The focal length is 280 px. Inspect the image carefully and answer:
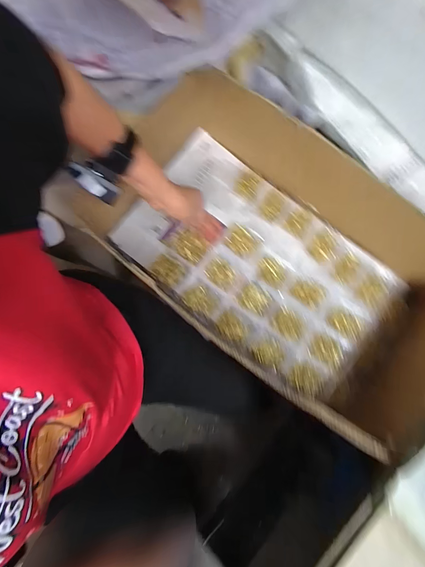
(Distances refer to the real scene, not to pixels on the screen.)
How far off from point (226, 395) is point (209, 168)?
47.5 cm

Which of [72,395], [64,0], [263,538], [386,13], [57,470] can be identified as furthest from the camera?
[263,538]

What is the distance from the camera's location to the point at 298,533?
0.748m

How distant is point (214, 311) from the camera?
1.775 ft

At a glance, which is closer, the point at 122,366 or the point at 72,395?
the point at 72,395

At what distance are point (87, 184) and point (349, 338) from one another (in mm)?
527

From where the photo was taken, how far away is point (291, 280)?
0.561 metres

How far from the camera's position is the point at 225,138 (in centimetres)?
59.2

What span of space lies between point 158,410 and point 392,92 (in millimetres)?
1227

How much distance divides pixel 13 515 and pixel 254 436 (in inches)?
39.26

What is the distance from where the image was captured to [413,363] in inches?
20.14

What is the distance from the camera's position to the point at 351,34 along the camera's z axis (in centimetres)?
44.5

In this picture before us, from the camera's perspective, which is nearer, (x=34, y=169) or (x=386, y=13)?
(x=34, y=169)

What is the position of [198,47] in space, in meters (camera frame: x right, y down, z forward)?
(-0.020, -0.337, 0.395)

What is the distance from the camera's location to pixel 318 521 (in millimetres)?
772

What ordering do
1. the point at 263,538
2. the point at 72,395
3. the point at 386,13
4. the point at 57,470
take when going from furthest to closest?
1. the point at 263,538
2. the point at 386,13
3. the point at 57,470
4. the point at 72,395

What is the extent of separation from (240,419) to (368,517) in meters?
0.843

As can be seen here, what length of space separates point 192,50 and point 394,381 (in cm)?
63.4

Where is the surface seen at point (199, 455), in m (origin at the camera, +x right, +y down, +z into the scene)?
(-0.049, 0.663, 1.085)

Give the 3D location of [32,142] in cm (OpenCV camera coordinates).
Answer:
(-21.6, -17.0, 33.7)

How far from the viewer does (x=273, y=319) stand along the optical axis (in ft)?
1.822

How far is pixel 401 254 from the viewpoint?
1.846 feet

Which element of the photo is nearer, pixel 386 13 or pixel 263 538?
pixel 386 13
